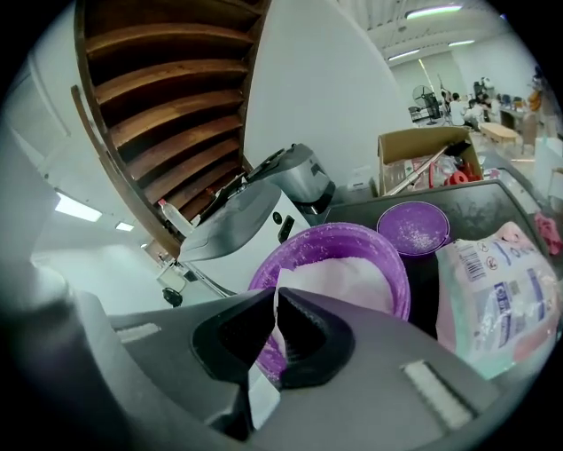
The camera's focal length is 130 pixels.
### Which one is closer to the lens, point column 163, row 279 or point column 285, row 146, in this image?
point column 285, row 146

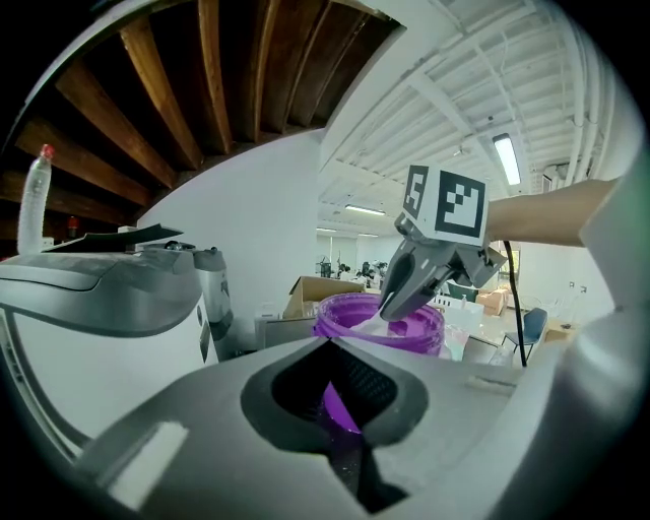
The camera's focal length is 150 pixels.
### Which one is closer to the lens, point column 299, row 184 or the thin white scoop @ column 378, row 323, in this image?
the thin white scoop @ column 378, row 323

